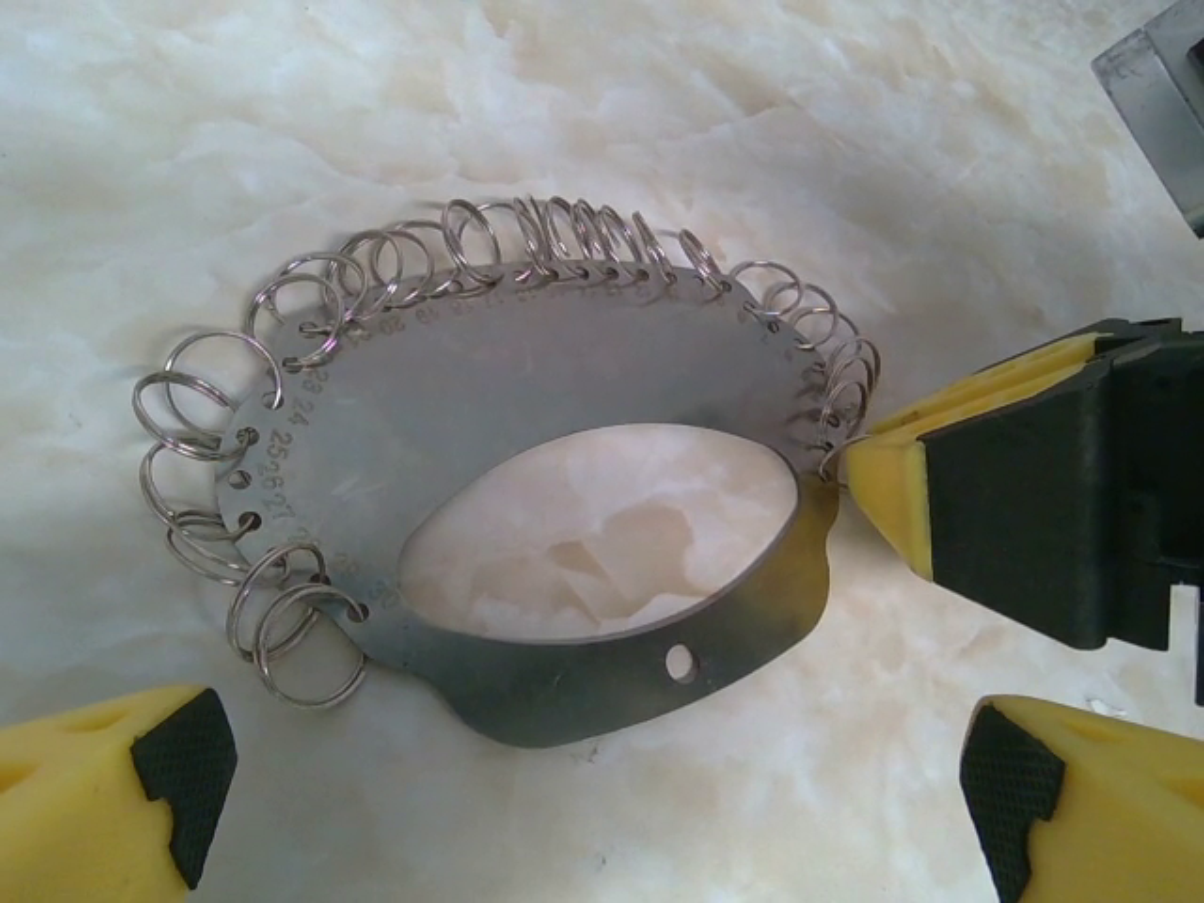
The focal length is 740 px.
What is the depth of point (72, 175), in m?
0.165
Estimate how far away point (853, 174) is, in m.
0.285
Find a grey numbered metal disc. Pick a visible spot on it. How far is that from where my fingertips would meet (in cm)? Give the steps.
Where the fingertips would meet: pixel (595, 727), depth ≈ 9.4 cm
Grey numbered metal disc: pixel (454, 384), depth ≈ 18.2 cm
Forward = object depth − fingertip depth = 18.2 − 9.4 = 8.8 cm
Right of the fingertips ≈ -3.4 cm
Down from the fingertips ≈ -5.2 cm
Total distance = √(forward² + right² + down²) = √(8.8² + (-3.4)² + (-5.2)²) = 10.8 cm
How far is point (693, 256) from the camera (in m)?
0.232
